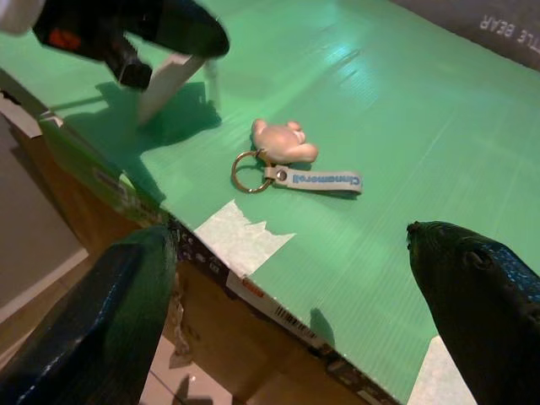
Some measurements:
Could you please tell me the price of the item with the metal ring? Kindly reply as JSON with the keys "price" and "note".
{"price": null, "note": "The price can't be told from the photo."}
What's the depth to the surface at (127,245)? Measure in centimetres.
7.7
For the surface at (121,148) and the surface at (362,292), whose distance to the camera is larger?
surface at (121,148)
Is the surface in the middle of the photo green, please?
Yes, the surface is green.
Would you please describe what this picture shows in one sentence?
A keychain with a small pinkish figure and a strap reading "Cinnamoroll" lies on a green surface, with dark gripper parts at the edges of the view.
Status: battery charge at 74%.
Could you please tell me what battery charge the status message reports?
The battery charge is reported as 74%.
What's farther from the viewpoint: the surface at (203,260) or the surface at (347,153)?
surface at (347,153)
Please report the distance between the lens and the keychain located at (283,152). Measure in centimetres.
24.9
